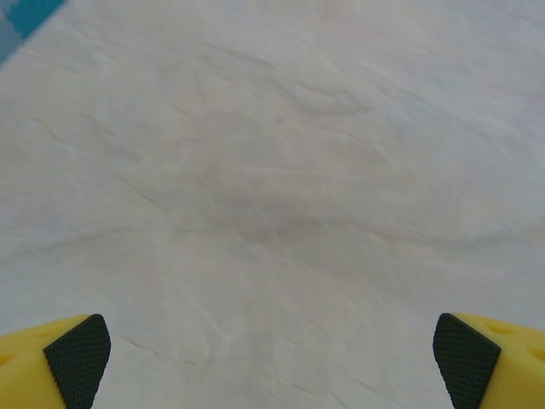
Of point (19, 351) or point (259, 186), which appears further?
point (259, 186)

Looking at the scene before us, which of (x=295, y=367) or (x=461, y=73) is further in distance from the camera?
(x=461, y=73)

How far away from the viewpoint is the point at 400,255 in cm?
25.2

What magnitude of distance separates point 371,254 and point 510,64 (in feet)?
0.845

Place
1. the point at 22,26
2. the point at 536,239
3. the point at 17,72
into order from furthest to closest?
1. the point at 22,26
2. the point at 17,72
3. the point at 536,239

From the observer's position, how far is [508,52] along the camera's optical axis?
13.36 inches

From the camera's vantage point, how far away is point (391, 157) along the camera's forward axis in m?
0.286

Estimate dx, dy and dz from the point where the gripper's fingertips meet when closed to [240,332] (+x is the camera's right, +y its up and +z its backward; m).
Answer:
(-0.019, -0.051, -0.133)

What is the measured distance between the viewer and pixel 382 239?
0.840ft

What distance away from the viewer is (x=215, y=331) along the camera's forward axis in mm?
226

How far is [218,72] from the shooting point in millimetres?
314

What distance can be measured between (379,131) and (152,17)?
25.5cm

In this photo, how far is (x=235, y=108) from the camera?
298 millimetres

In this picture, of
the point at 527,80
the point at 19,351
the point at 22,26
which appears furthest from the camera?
the point at 22,26

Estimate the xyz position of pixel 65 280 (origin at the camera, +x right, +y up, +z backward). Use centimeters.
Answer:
(-14.3, -5.3, -23.4)

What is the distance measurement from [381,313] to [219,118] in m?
0.205

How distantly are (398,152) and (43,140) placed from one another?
0.992ft

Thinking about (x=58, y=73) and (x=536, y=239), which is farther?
(x=58, y=73)

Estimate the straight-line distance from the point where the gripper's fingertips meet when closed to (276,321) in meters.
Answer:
0.144

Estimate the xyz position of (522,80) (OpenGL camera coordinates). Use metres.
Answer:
(0.250, 0.123, -0.325)

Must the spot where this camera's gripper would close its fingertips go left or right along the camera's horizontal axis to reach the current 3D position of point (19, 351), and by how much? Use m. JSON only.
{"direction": "left", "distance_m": 0.053}

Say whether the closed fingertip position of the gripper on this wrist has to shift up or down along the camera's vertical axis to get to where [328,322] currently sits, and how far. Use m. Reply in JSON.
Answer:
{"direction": "down", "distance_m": 0.046}

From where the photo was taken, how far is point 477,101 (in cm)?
31.3

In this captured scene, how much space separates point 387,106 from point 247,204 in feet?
0.529

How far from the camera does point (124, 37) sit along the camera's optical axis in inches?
12.84

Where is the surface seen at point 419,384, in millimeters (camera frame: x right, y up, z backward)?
(100, -118, -218)

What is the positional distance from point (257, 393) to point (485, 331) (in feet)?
0.568
